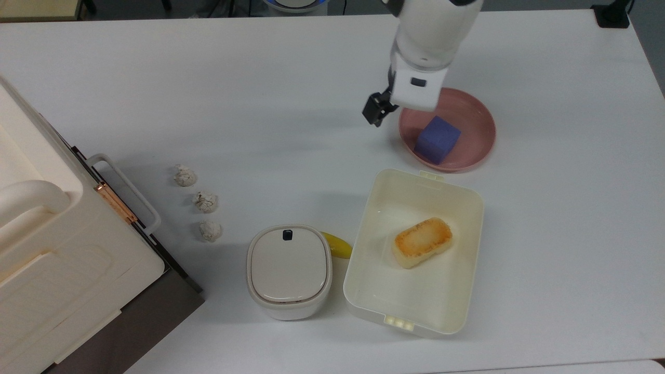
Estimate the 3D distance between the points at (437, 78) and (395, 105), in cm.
13.4
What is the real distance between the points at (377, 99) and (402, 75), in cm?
10.3
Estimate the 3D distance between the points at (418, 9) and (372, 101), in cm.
21.3
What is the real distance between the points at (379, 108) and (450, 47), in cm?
18.2
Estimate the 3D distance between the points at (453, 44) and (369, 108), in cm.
20.8
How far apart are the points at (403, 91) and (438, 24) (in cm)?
11.5
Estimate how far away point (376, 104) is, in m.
0.736
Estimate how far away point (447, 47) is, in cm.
58.1
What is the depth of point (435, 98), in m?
0.638
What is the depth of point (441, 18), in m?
0.533
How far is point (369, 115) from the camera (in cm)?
77.9
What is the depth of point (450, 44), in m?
0.577
